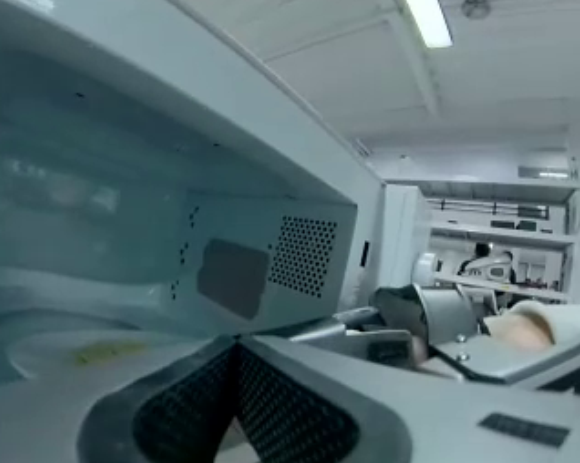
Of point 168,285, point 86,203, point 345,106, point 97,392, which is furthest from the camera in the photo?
point 345,106

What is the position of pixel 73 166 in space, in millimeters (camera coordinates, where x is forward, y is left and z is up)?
(258, 254, 75)

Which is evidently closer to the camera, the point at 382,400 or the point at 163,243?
the point at 382,400

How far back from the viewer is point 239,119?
0.119 m

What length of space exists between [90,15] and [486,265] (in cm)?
288.0

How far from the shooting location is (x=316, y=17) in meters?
1.895

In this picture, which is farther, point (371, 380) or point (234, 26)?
point (234, 26)

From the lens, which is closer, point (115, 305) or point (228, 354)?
point (228, 354)

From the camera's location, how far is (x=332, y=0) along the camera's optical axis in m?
1.704

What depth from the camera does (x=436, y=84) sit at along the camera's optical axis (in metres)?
2.473

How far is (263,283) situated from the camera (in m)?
0.273

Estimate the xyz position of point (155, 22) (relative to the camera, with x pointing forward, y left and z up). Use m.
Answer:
(0.078, 0.047, 0.078)

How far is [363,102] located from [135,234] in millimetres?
3266

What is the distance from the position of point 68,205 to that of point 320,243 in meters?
0.295

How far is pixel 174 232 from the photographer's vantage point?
0.382 meters

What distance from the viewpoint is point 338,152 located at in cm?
18.9

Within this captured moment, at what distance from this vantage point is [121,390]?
0.199 feet

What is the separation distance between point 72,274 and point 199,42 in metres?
0.334

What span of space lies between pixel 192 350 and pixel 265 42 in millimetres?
2865

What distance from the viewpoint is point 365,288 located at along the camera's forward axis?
0.804 feet

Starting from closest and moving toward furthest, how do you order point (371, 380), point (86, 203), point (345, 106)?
point (371, 380)
point (86, 203)
point (345, 106)

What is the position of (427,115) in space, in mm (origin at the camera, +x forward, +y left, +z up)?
(3000, -1656, 1315)

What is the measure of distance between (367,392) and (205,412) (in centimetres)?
5.5
